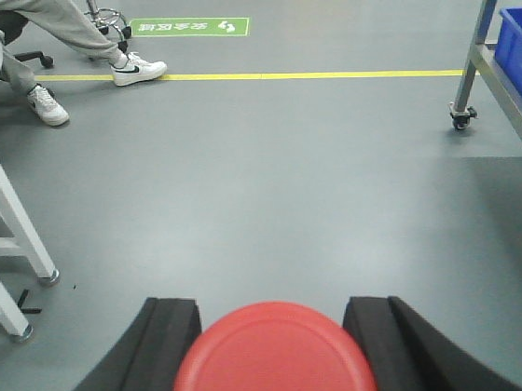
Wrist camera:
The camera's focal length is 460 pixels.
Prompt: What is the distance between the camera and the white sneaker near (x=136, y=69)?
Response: 227.0 cm

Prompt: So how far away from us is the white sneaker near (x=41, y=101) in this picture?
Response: 204.0 cm

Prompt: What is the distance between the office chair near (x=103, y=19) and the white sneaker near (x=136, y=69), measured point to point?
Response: 55.3 cm

